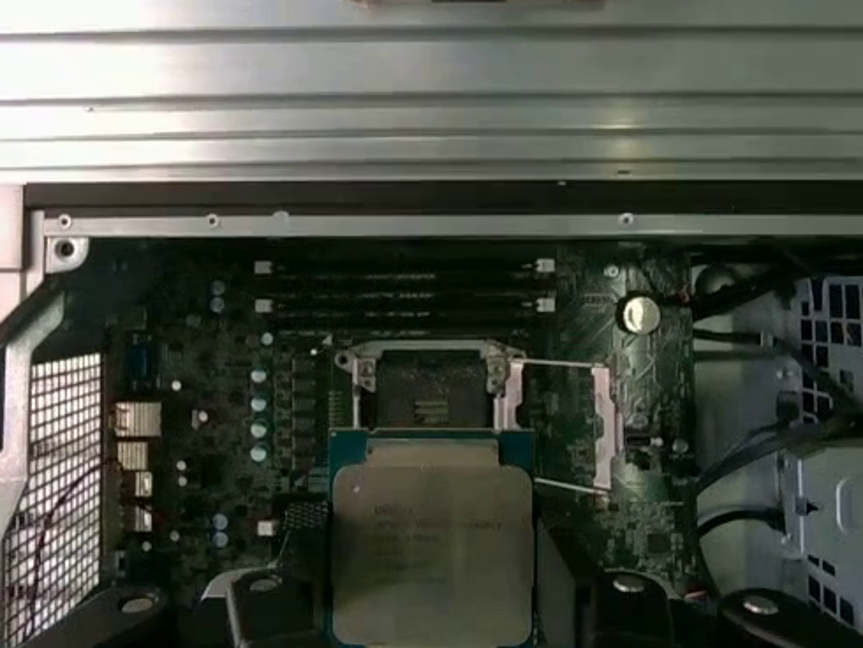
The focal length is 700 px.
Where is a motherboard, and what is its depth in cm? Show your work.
Pixel: (261, 349)
Edges: (114, 423), (692, 412)
Apparent span = sqrt((692 - 114)^2 + (423 - 412)^2) = 578 px
Physical span ≈ 30.2 cm
Distance = focal length * physical span / apparent span = 700 * 30.2 / 578 = 36.6 cm
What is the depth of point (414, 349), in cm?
37.7
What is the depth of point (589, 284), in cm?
38.0
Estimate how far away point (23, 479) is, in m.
0.24
